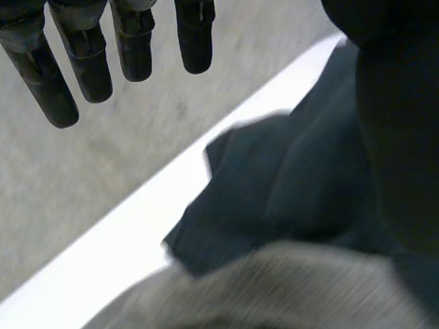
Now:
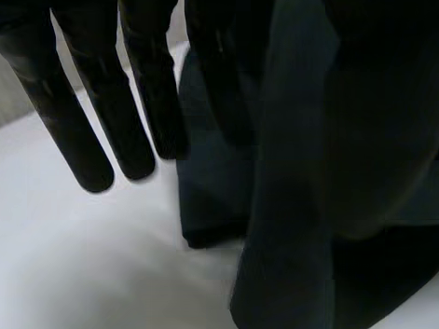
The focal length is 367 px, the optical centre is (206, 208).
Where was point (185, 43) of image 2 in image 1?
[264, 80]
